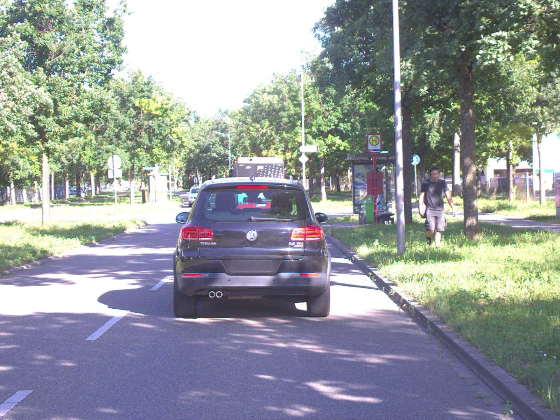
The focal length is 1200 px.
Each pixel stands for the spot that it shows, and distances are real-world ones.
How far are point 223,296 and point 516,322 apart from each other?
11.3 feet

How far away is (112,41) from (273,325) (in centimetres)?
3434

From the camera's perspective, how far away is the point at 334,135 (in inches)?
3064

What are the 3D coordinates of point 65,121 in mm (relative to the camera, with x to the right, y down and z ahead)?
(-7740, -3171, 43394)

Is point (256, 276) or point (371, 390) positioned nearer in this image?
point (371, 390)

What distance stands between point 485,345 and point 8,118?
24132 mm

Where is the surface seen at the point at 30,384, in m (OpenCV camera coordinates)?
(-1.96, 1.36, 9.44)

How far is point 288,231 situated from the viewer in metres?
13.3

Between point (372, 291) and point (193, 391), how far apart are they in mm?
9123

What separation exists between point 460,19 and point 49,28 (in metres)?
20.9

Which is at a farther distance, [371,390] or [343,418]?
[371,390]

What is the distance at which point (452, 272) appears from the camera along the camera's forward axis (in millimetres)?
17892

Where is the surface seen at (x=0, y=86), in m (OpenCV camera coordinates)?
(-7.41, -3.24, 31.89)

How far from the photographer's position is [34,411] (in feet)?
26.9

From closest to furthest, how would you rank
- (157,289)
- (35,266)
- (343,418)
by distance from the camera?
(343,418) < (157,289) < (35,266)

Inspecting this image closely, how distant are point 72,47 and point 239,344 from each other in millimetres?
32902

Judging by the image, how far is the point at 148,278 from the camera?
68.2 ft

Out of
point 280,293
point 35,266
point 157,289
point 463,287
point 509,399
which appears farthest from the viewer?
point 35,266

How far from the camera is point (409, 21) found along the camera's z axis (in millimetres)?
27436

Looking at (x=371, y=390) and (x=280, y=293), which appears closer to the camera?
(x=371, y=390)

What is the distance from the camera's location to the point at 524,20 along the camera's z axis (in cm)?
2331

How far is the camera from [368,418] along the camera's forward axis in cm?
816

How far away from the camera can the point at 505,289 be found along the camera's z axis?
48.5 feet
